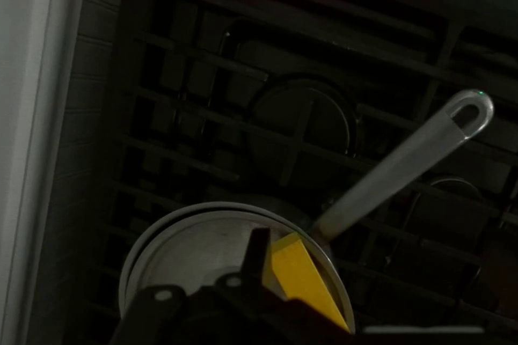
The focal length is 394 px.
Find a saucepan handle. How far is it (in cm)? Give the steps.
Position in the image: (403, 166)
Edge pixels: (326, 240), (487, 95)
Span in the image = √((487 − 326)² + (240 − 95)²) = 217 px
True span ≈ 14.8 cm
Depth = focal length × true span / span in the image = 394 × 14.8 / 217 = 26.9 cm
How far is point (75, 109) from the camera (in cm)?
47.4
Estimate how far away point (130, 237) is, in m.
0.43
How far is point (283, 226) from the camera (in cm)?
29.3
